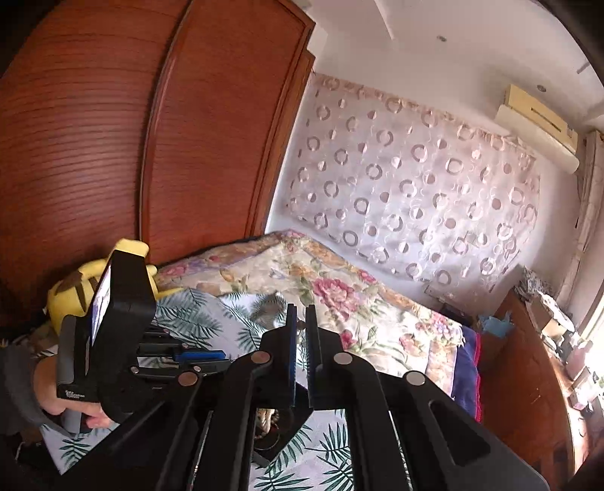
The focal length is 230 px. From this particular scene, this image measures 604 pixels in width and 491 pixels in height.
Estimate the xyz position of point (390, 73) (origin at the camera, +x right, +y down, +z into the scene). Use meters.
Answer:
(0.803, -1.628, 1.491)

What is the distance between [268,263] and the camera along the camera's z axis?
118.1 centimetres

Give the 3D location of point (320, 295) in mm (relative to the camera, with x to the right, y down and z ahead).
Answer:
(95, 196, 1108)

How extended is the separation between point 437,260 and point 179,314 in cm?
196.3

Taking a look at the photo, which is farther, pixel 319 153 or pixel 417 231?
pixel 319 153

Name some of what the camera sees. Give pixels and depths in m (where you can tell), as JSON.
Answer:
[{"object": "air conditioner", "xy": [539, 125]}, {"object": "reddish wooden wardrobe", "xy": [131, 132], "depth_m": 0.576}]

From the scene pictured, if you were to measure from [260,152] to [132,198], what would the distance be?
0.732m

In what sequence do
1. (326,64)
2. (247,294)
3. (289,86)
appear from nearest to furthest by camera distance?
(247,294)
(289,86)
(326,64)

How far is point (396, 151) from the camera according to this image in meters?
1.706

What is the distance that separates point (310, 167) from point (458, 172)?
136.7 centimetres

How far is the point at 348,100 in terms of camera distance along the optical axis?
1.758 m

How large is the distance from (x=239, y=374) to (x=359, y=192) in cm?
207.0

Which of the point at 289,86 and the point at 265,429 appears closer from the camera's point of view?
the point at 265,429

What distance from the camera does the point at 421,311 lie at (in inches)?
47.11

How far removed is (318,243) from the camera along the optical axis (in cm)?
155.1

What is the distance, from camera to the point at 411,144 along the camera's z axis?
1622 mm

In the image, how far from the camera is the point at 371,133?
5.773 ft

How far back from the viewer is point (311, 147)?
2069mm
